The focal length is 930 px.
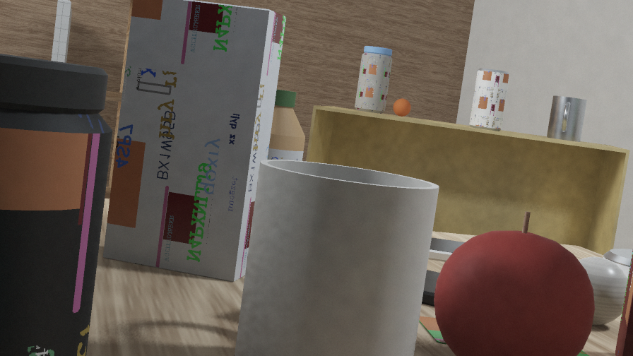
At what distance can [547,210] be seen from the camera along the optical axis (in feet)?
6.917

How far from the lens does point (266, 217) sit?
37.4cm

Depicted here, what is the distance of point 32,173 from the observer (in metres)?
0.268

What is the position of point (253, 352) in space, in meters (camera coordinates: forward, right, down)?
(0.377, -0.026, 0.071)

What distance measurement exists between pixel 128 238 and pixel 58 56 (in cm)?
186.4

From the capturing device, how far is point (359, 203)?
1.171ft

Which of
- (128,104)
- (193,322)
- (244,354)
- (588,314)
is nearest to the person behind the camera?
(244,354)

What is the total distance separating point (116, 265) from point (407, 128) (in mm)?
1619

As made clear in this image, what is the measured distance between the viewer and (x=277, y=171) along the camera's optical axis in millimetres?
369

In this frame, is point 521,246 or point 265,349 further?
point 521,246

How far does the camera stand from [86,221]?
0.290 metres

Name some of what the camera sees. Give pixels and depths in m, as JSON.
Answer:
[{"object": "mug", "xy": [335, 261], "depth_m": 0.359}, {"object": "box", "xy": [192, 135], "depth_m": 0.565}]

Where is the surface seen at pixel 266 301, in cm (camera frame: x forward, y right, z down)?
(37.2, -2.0, 5.0)

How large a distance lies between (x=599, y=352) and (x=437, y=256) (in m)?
0.243

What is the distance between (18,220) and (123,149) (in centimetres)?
31.2

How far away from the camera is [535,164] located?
2105 mm

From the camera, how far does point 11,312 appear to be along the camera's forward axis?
27.0 cm
